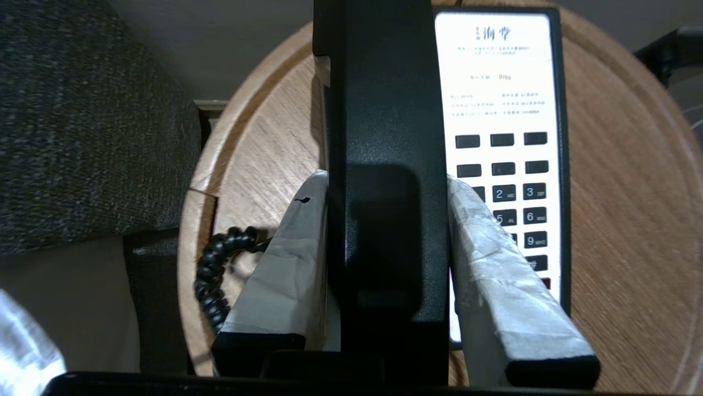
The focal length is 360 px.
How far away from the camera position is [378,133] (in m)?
0.098

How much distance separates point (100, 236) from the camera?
0.366m

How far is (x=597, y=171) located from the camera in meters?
0.275

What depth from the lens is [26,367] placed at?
0.815 feet

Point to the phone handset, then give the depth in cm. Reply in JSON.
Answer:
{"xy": [384, 110], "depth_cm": 9.9}

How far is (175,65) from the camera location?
53.5 centimetres

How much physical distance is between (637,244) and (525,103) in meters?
0.159

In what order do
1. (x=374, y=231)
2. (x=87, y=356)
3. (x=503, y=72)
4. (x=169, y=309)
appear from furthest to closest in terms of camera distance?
1. (x=169, y=309)
2. (x=87, y=356)
3. (x=503, y=72)
4. (x=374, y=231)

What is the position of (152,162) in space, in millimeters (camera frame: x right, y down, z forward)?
(-271, -56, 478)

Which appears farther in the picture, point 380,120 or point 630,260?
point 630,260

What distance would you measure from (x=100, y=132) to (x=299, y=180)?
248mm

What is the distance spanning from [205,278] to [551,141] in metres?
0.235

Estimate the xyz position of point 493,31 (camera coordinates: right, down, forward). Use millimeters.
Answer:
(84, -104, 214)

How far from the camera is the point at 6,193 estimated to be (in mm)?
237

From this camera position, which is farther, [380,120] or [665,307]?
[665,307]

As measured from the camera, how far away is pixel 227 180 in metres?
0.247

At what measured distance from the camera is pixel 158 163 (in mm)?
497

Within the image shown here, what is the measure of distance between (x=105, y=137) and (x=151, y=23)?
162 mm
